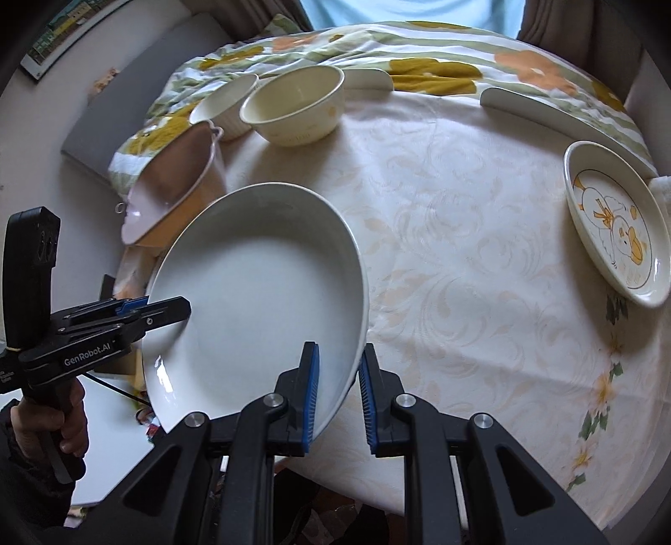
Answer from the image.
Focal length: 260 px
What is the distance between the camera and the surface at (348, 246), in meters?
0.129 meters

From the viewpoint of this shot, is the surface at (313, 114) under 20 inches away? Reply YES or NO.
YES

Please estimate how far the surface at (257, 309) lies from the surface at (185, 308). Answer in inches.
2.6 inches

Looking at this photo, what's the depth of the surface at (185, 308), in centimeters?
16.8 centimeters

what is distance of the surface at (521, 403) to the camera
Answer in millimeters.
129 millimeters

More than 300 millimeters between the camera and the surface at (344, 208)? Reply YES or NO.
NO

